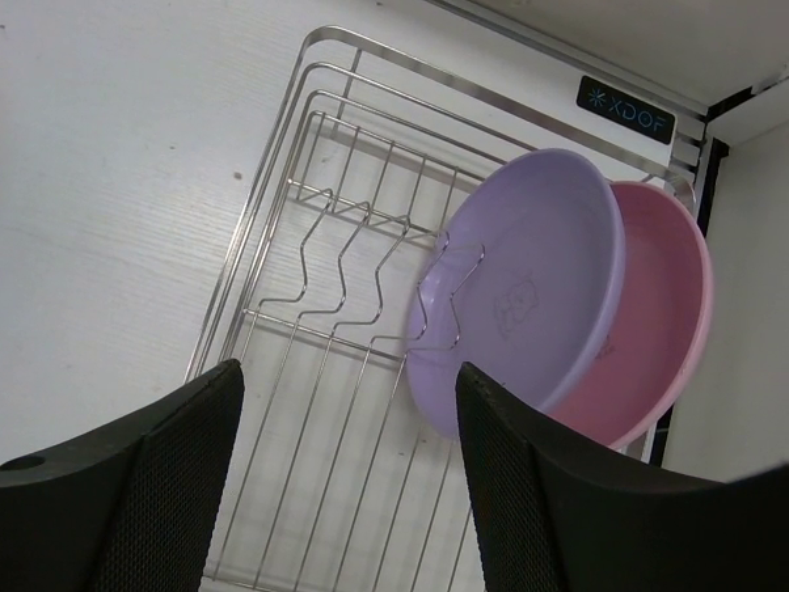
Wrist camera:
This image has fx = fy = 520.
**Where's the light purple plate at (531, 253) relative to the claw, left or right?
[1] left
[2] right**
2

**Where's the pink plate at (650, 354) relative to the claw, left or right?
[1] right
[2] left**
1

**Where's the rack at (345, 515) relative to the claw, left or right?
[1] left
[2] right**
1

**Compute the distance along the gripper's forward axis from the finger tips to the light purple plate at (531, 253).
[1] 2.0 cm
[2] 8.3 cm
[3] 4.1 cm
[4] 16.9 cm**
4

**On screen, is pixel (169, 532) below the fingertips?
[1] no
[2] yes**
2

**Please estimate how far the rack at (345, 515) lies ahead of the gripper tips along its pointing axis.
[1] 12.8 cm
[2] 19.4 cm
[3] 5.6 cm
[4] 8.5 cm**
3

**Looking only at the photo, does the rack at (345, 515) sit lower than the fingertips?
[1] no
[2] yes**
2

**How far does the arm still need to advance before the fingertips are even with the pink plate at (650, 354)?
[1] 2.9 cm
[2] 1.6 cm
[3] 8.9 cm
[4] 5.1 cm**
3

